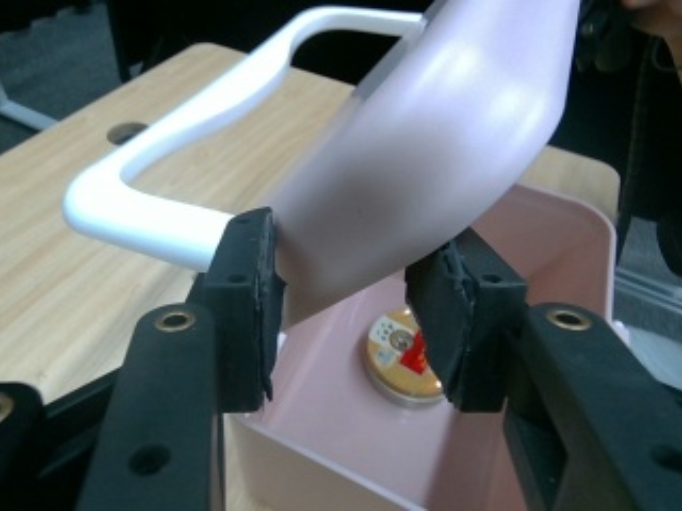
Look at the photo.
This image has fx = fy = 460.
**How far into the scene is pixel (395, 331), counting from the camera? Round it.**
about 34 cm

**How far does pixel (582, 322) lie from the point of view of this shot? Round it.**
about 8 cm

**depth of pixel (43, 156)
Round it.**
about 47 cm

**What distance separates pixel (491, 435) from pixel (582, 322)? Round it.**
about 27 cm

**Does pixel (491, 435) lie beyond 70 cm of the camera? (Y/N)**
N

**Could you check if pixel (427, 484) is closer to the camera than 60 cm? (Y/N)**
Y

